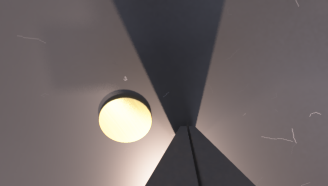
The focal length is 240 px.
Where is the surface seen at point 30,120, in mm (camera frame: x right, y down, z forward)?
(-51, 10, 92)

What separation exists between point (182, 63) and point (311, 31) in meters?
0.05

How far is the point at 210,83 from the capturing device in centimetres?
9.0

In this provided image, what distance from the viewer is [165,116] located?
9.5 centimetres

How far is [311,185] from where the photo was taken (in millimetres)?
119

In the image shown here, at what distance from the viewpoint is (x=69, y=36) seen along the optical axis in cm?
7.9

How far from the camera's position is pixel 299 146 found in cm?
10.7

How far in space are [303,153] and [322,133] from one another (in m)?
0.01

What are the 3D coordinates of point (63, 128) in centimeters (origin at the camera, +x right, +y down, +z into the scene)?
(-3.9, 1.4, 9.4)

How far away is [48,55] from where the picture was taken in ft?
0.27

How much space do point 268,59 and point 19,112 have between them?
0.09 m

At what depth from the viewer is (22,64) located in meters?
0.08

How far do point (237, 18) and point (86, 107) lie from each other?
6.2cm

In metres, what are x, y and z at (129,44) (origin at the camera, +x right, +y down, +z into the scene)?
(-0.011, -0.016, 0.082)

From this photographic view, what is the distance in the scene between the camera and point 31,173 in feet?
0.34

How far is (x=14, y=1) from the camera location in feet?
0.24
